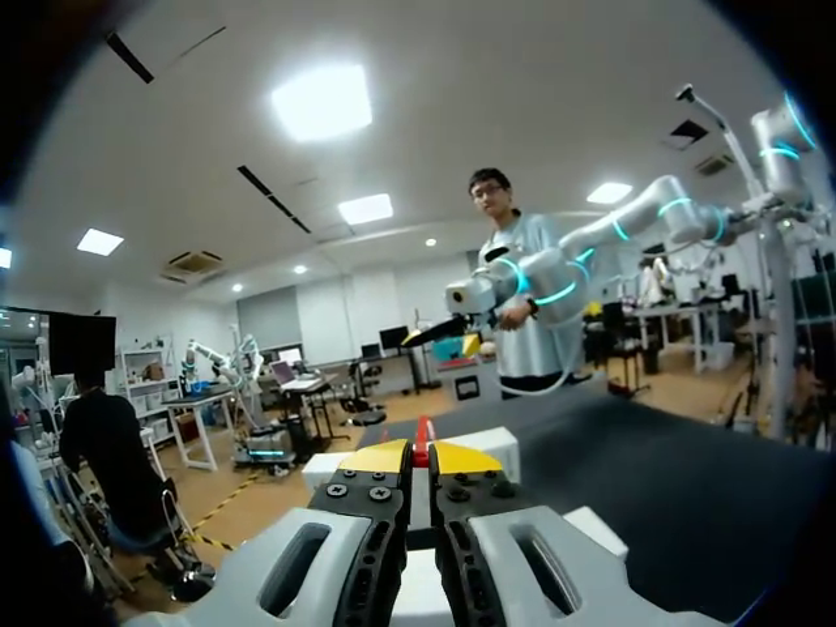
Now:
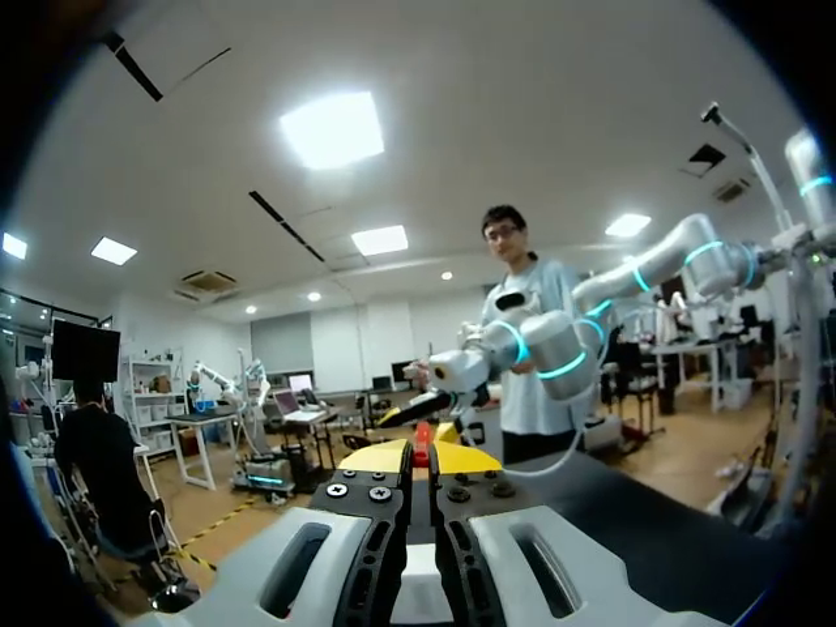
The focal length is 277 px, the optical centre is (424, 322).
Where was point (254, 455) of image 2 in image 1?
[253, 430]
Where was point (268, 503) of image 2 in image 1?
[271, 476]
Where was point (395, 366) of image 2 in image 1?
[383, 333]
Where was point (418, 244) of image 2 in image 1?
[403, 212]
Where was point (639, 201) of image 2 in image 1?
[619, 172]
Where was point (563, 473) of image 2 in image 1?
[562, 400]
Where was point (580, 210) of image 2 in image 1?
[562, 178]
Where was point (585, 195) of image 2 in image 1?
[567, 163]
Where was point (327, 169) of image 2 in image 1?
[315, 140]
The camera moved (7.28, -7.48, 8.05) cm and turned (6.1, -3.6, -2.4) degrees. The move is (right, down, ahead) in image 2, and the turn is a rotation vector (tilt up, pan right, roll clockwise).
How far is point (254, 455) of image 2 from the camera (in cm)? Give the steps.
Same point in image 1: (253, 430)
Lens distortion: too large to triangulate
Depth ≈ 210.2 cm
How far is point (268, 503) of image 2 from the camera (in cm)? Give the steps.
Same point in image 1: (271, 476)
Lens distortion: too large to triangulate
Depth ≈ 176.8 cm
